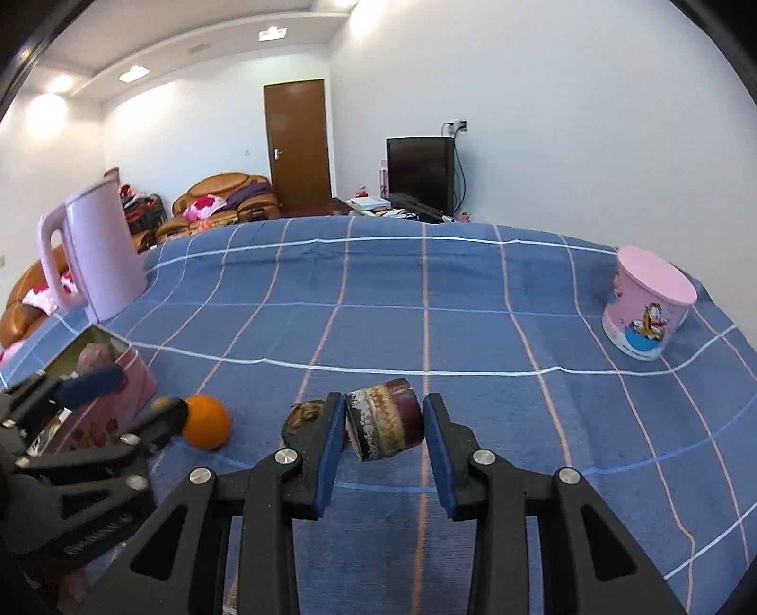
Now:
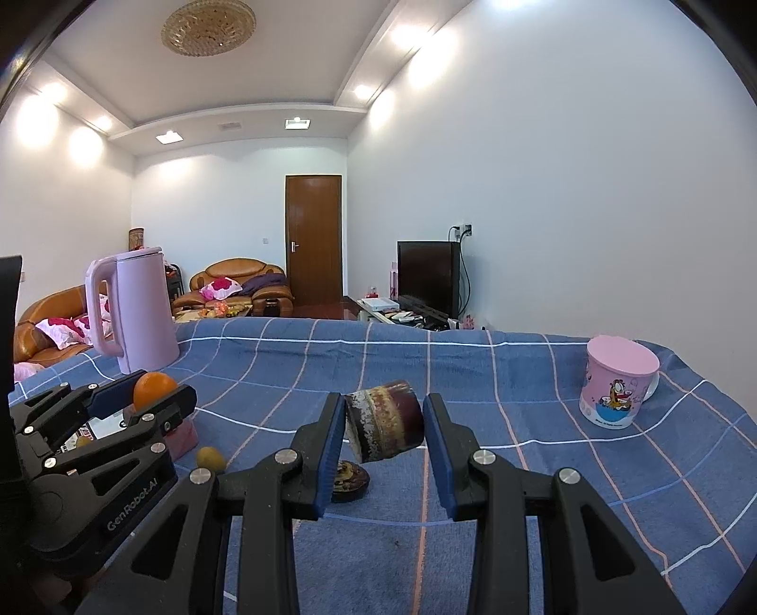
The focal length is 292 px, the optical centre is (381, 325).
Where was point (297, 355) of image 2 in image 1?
[268, 263]
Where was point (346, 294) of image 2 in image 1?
[334, 195]
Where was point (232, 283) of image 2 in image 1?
[215, 199]
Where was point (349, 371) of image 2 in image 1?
[329, 275]
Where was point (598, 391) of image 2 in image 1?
[629, 313]
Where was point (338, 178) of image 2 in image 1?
[321, 82]
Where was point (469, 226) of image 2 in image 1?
[464, 122]
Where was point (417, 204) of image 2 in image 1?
[406, 101]
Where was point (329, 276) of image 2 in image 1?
[316, 179]
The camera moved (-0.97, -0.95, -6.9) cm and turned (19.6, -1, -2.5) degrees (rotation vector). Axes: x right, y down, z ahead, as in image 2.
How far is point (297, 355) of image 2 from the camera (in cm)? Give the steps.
Match in image 1: (268, 263)
Lens distortion: too large to triangulate
Depth ≈ 41.7 cm
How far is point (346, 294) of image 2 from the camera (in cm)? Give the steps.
Match in image 1: (334, 195)
Lens distortion: too large to triangulate
Depth ≈ 459.1 cm
